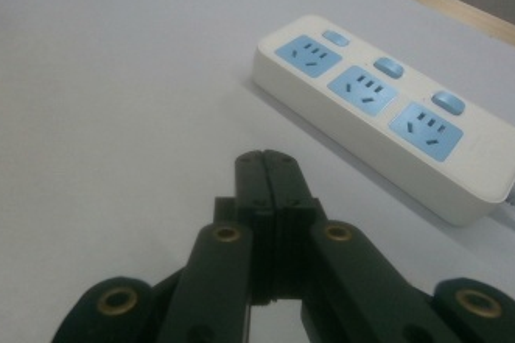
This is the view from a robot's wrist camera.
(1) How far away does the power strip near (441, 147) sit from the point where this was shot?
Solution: Depth: 18.4 cm.
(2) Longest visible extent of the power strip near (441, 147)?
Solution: It measures roughly 16.4 cm.
